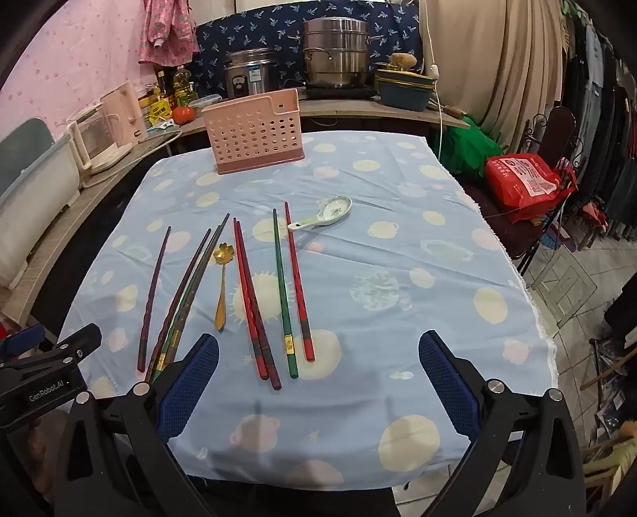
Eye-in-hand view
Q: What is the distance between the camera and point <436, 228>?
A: 31.1 centimetres
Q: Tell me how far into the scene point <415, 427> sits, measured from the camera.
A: 15.8 centimetres
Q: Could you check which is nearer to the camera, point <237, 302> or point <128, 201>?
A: point <237, 302>
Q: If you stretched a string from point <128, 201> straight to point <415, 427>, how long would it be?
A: 89.9 centimetres
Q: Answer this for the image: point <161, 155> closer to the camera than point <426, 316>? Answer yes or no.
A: no
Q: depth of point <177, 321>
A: 23.3 centimetres
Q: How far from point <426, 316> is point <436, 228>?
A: 14.3 centimetres
